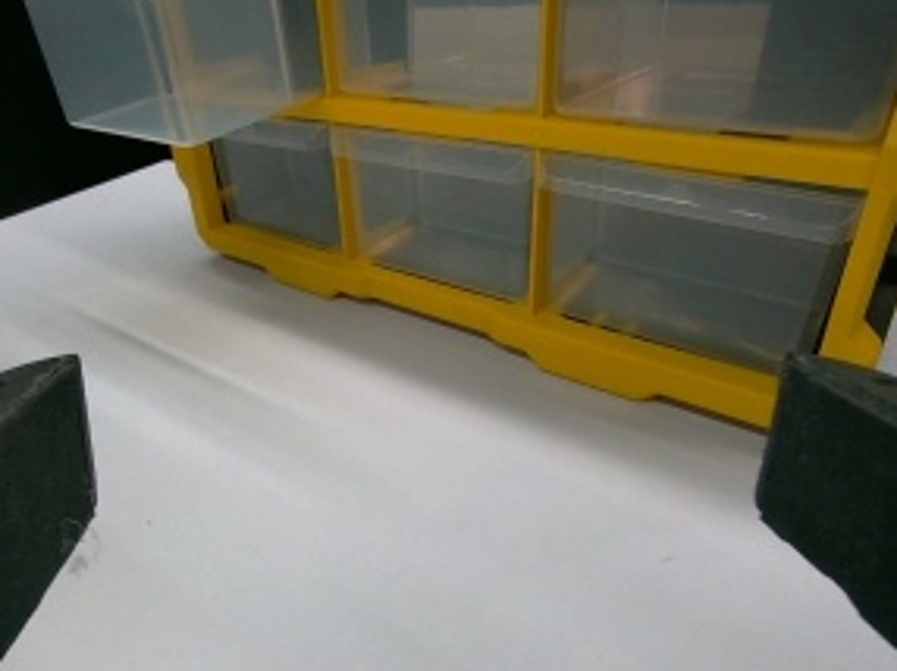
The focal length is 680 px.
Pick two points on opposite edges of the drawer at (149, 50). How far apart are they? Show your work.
Physical size ≈ 13.6 cm
Edges: (42, 50), (315, 50)
Size in the image = 315 - 42 = 273 px
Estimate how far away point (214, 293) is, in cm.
44.3
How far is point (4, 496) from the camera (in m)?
0.074
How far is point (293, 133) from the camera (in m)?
0.380
